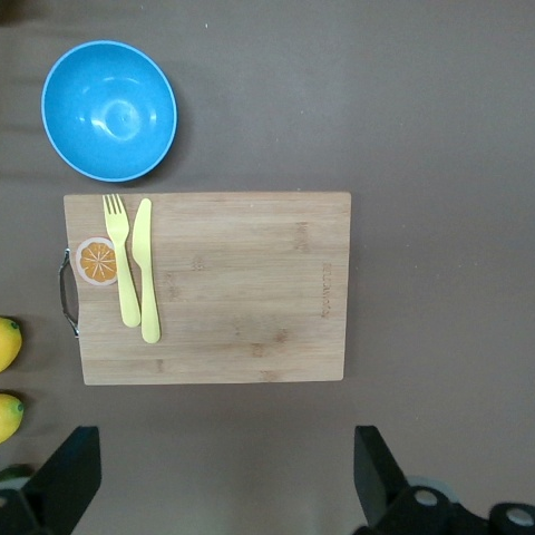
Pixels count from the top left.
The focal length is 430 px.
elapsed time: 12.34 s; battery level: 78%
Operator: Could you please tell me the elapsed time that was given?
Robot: The elapsed time is 12.34 s.
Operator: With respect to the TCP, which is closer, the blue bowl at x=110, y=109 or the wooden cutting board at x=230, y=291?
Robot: wooden cutting board
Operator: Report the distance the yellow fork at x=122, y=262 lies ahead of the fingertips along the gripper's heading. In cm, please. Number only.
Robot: 34
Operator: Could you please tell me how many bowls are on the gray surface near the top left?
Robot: There is one bowl near the top left.
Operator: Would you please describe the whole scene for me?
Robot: A gray surface is seen from above, with kitchen items laid out on it and dark gripper parts at the bottom edge. Pale yellow cutlery and an orange citrus slice design appear on a wooden board, with a bowl above it. Some yellow, lemon-like objects are partly visible at the left edge.
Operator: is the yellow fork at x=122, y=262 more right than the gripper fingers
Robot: no
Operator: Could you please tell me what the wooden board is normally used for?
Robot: It is normally used as a surface for cutting and preparing food.
